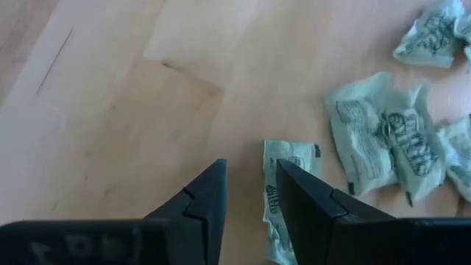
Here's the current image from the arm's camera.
**sideways move needed to align with the packet at 271,177?**
right: 0.7 centimetres

